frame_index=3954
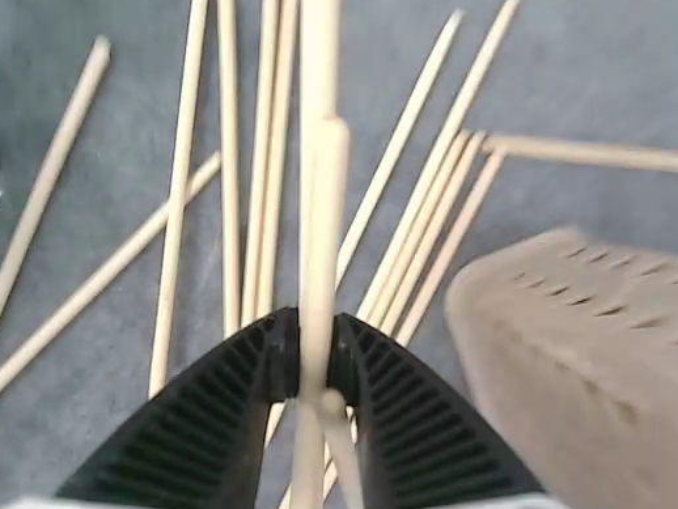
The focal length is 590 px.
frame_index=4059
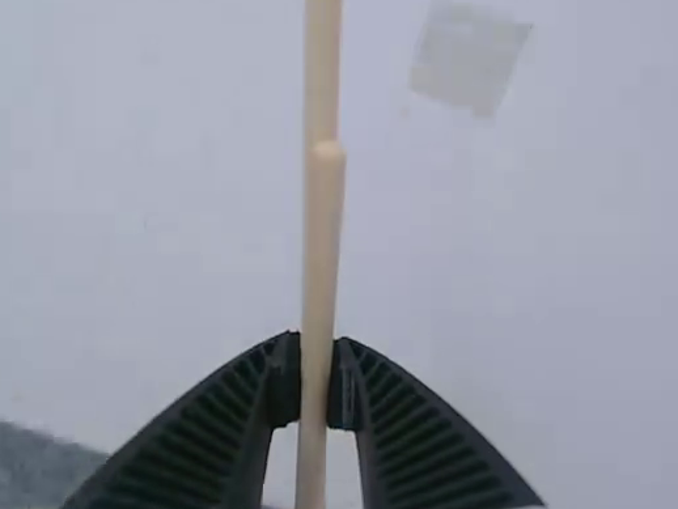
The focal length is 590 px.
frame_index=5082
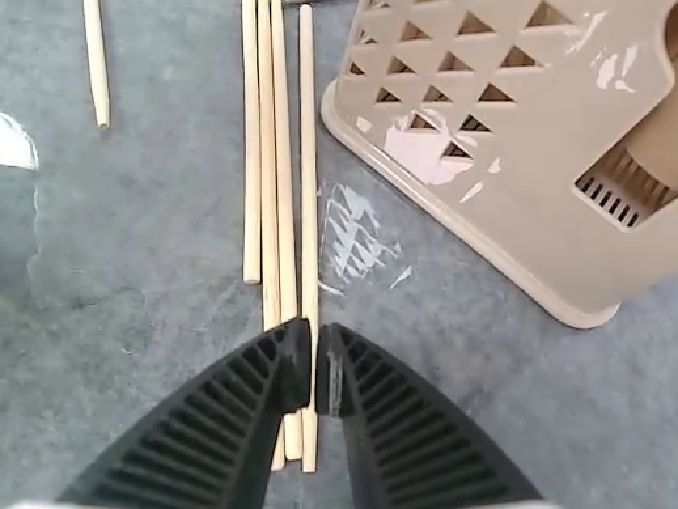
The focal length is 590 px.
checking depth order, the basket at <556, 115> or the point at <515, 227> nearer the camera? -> the basket at <556, 115>
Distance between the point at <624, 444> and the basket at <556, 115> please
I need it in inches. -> 4.7 inches
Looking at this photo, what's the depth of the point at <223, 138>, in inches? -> 9.0 inches
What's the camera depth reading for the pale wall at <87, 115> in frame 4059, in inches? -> 15.5 inches
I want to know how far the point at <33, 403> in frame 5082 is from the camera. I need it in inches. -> 7.1 inches
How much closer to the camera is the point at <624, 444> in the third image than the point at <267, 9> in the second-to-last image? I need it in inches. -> 5.8 inches
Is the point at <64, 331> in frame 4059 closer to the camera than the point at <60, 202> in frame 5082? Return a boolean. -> false
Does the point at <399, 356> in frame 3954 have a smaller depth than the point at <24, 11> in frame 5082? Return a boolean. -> true
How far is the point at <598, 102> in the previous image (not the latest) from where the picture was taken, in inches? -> 13.4 inches
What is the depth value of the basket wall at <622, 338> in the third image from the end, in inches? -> 6.2 inches
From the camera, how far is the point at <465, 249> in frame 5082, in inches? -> 9.0 inches
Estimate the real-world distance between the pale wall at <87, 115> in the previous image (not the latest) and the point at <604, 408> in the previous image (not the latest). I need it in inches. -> 15.8 inches
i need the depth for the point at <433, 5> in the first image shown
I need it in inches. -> 9.8 inches
